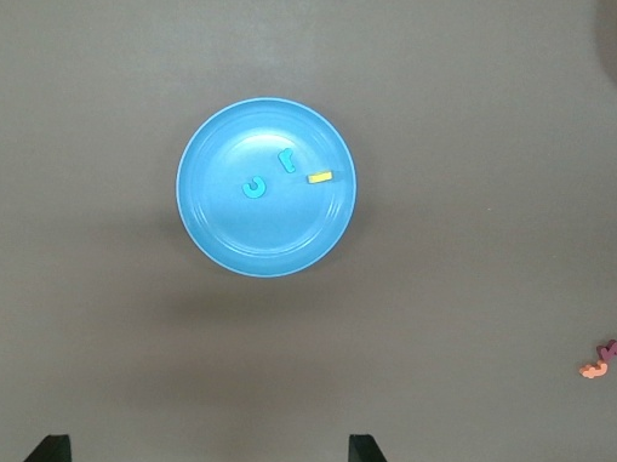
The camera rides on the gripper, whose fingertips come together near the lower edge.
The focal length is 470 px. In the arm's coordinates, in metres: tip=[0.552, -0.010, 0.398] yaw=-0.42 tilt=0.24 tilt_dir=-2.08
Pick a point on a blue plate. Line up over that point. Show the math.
Blue plate: at (213, 224)
Spot straight below the gripper: (238, 209)
Offset right in the picture ~ -0.029 m
Offset up in the picture ~ -0.018 m
Picture right, in the arm's axes = (cos(yaw), sin(yaw)) = (cos(-0.42), sin(-0.42)) = (0.913, -0.408)
Picture up, in the arm's axes = (-sin(yaw), cos(yaw)) = (0.408, 0.913)
Move = offset right * picture right + offset up * picture up = -0.029 * (0.913, -0.408) + (-0.018) * (0.408, 0.913) = (-0.034, -0.005) m
Target = tip + move = (0.552, -0.010) + (-0.034, -0.005) = (0.518, -0.015) m
Length of the move = sqrt((-0.034)**2 + (-0.005)**2) = 0.034 m
Already lined up (within 0.02 m)? 0.034 >= 0.02, so no
